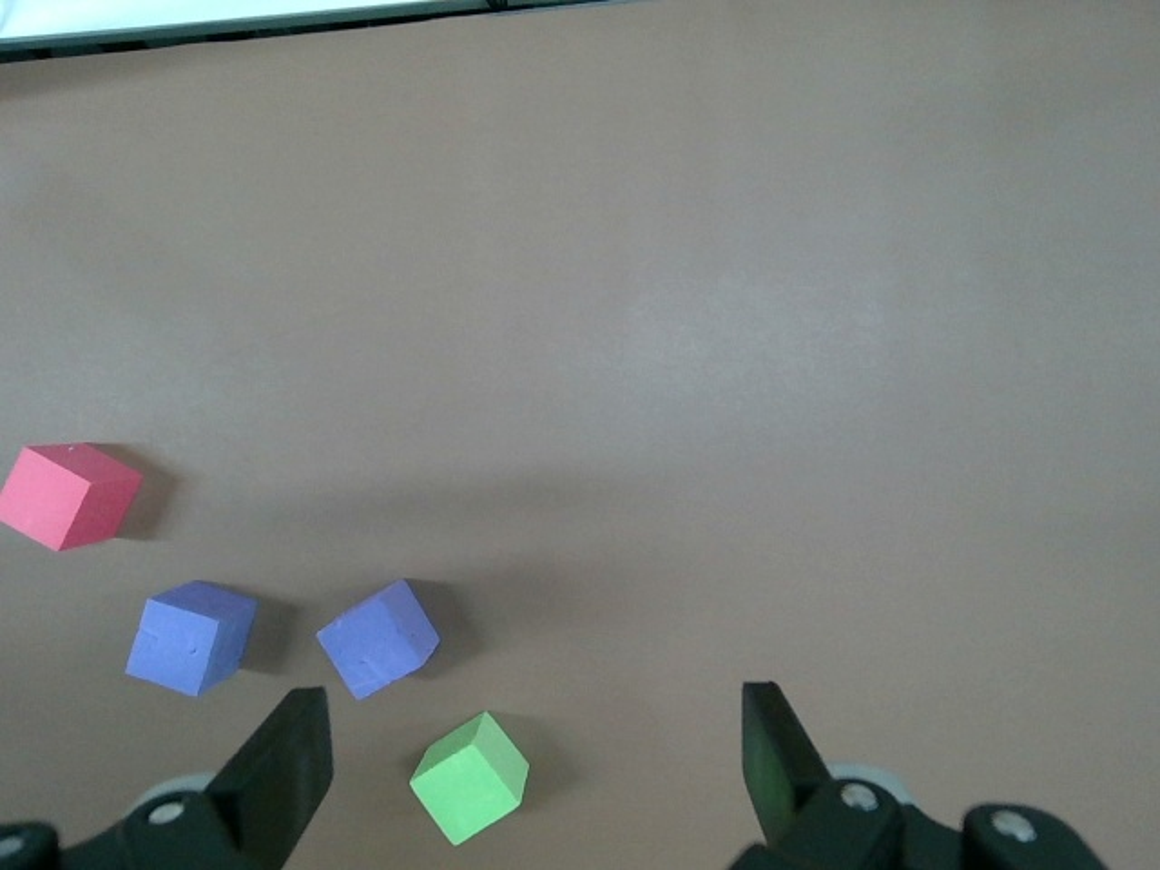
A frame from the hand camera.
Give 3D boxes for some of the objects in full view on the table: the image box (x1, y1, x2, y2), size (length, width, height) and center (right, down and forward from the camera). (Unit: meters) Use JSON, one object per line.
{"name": "green cube", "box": [411, 712, 529, 845], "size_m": [0.069, 0.068, 0.061], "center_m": [-0.082, 0.258, 0.544]}
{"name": "blue cube", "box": [127, 582, 257, 696], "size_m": [0.070, 0.067, 0.062], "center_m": [-0.299, 0.156, 0.554]}

